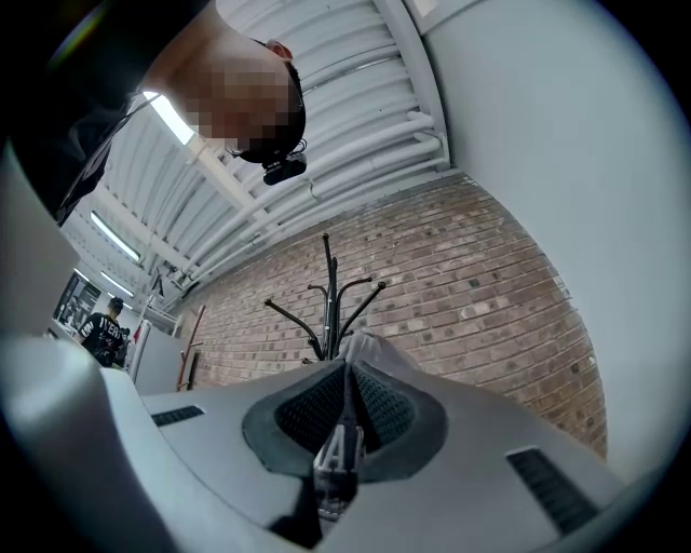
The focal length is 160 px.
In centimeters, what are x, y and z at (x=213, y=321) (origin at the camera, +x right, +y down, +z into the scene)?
(-139.2, 45.0, 136.8)

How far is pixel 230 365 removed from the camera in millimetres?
927

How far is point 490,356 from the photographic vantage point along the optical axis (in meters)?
0.43

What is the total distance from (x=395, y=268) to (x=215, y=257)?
6.677 feet

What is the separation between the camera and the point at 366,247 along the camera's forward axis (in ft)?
3.23

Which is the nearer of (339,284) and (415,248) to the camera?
(415,248)

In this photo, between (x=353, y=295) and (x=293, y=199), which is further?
(x=293, y=199)

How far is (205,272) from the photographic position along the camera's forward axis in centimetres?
181.1

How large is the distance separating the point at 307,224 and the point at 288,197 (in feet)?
1.15

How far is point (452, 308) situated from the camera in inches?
23.11

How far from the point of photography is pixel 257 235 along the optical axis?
147.3 cm

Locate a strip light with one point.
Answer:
(174,118)

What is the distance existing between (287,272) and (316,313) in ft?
1.66

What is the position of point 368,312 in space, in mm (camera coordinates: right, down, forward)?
(96, 162, 741)

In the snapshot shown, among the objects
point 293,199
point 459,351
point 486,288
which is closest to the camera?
point 459,351

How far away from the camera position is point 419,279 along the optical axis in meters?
0.72

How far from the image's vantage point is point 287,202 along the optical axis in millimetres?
1246

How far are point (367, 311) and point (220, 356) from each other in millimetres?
1231
